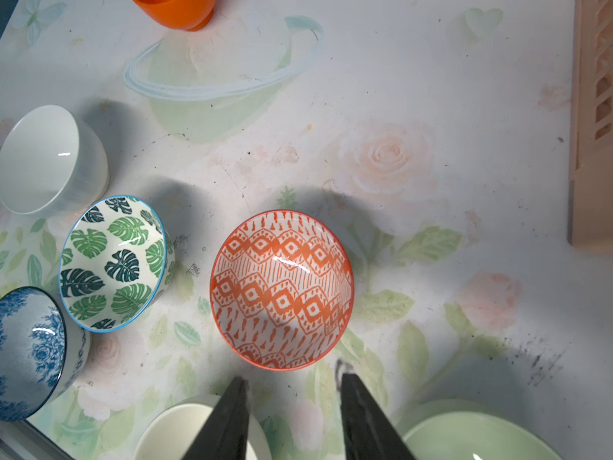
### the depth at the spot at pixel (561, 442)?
0.207 m

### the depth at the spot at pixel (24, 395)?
0.238 m

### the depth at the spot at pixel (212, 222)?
0.285 m

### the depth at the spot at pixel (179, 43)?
0.344 m

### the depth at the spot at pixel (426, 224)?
0.252 m

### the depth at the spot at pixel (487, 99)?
0.269 m

